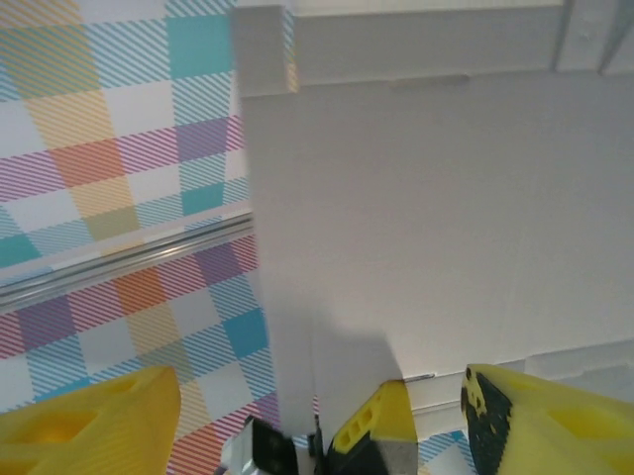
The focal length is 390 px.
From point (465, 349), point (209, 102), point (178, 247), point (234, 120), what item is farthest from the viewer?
point (178, 247)

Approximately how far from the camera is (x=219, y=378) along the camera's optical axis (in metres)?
0.77

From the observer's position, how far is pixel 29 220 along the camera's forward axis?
624 mm

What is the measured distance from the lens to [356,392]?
0.26 meters

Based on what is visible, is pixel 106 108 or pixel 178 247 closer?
pixel 106 108

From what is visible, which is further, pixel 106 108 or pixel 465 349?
pixel 106 108

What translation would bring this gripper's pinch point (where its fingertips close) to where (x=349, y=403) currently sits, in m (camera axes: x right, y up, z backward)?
(0.024, -0.077, -0.171)

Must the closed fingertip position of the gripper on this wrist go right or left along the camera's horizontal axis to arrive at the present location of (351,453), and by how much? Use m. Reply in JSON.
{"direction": "right", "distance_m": 0.024}

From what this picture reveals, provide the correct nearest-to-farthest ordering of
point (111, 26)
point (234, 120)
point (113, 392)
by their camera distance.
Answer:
point (113, 392) < point (111, 26) < point (234, 120)

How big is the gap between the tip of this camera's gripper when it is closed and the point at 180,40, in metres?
0.51

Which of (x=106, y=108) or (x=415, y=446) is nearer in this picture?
(x=415, y=446)

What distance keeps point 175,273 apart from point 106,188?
10.50 inches

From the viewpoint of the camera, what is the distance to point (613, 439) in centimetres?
6.2

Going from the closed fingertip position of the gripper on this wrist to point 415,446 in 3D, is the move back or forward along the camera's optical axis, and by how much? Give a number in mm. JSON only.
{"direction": "forward", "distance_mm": 164}

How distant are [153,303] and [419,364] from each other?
69.5 centimetres

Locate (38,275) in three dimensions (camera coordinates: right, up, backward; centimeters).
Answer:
(-53.8, -7.2, -75.6)

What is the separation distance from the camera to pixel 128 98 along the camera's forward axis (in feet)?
1.71

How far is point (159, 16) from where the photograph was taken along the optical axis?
1.472 ft

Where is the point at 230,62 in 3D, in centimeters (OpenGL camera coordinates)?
(-11.6, 25.0, -54.9)

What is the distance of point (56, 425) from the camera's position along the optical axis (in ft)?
0.24

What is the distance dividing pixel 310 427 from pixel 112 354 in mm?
618

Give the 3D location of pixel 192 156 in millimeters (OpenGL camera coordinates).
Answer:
(-209, 143, -677)

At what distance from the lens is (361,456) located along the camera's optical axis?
0.837 ft

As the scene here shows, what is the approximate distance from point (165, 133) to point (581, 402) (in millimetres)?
633

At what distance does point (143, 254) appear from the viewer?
2.754 ft

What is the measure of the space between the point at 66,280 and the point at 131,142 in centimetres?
37.4

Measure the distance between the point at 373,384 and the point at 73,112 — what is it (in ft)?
1.64
